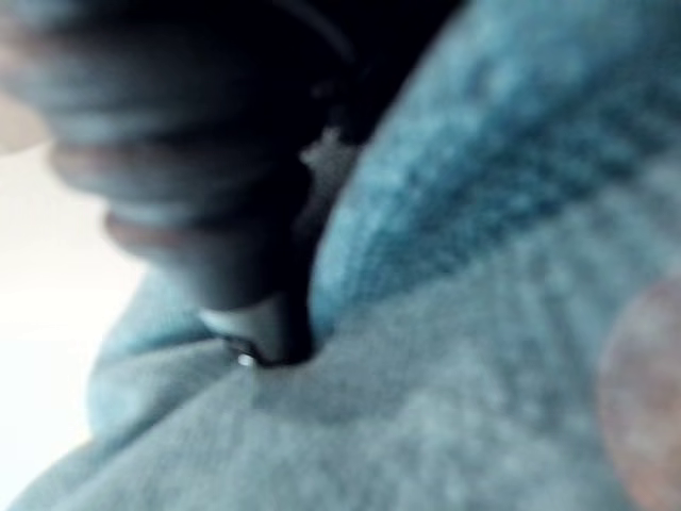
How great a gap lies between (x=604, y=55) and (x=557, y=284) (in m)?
0.04

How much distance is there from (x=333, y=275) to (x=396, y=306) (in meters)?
0.02

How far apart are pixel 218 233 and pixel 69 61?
0.112 ft

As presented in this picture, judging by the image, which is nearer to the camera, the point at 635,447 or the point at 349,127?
the point at 635,447

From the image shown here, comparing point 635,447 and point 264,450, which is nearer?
point 635,447

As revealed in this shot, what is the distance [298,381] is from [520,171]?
0.211 ft

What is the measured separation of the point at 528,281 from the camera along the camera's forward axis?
58mm

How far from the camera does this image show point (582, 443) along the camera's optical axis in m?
0.04

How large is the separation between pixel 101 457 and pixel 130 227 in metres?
0.07

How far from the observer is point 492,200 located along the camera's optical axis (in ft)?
0.20

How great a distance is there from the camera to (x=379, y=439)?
0.06 metres

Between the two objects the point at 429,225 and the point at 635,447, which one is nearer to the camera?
the point at 635,447

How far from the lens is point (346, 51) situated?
0.06 meters

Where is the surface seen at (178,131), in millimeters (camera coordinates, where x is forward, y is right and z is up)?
(55, -26, 23)

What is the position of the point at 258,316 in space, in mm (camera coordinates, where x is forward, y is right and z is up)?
(83, -19, -13)

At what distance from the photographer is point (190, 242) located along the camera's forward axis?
6.6 cm

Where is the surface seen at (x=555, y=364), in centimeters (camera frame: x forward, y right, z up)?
(5.1, 3.6, -1.6)

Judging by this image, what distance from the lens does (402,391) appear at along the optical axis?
0.06m

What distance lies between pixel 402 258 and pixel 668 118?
0.04 metres

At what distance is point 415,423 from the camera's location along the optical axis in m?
0.06

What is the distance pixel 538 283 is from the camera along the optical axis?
57 millimetres
